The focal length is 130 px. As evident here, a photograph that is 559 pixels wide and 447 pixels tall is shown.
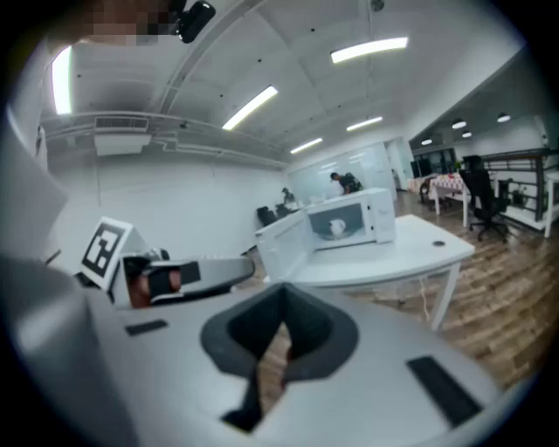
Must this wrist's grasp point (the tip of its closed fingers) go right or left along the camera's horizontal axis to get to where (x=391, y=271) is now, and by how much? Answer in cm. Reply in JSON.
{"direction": "right", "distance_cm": 39.5}

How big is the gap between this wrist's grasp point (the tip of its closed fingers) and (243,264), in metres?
0.045

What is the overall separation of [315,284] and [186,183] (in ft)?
11.263

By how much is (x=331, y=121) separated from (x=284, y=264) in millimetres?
5818

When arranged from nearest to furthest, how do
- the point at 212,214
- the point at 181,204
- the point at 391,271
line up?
the point at 391,271, the point at 181,204, the point at 212,214

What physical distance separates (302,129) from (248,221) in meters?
3.988

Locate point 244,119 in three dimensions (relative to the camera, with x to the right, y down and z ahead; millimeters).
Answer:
(-1084, -3004, 3265)

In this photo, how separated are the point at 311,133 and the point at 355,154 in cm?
200.7

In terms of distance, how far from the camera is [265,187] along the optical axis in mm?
4963

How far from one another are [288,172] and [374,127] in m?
4.211

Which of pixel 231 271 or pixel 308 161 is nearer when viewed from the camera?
pixel 231 271

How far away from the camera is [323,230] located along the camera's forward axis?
90.3cm

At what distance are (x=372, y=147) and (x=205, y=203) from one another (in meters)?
5.980

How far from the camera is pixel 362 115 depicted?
12.151 ft

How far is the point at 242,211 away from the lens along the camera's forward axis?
12.606ft

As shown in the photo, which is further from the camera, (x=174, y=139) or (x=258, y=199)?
(x=258, y=199)

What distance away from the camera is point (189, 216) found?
2.604 metres

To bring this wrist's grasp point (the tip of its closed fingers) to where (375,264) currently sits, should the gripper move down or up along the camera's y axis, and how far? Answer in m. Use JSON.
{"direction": "down", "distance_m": 0.123}

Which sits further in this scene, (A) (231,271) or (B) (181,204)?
(B) (181,204)

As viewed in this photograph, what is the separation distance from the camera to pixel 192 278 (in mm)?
104

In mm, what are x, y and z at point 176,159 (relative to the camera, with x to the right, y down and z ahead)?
(-2547, -1490, 2538)

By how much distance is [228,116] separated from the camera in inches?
105.84

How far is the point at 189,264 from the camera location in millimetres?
106

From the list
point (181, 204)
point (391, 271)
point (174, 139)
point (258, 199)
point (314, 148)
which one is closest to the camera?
point (391, 271)

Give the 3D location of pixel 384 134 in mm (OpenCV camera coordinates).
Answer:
(3876, -3224, 3675)

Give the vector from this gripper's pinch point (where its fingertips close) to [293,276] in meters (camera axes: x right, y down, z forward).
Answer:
(0.058, 0.179, 0.415)

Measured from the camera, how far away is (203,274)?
0.360 ft
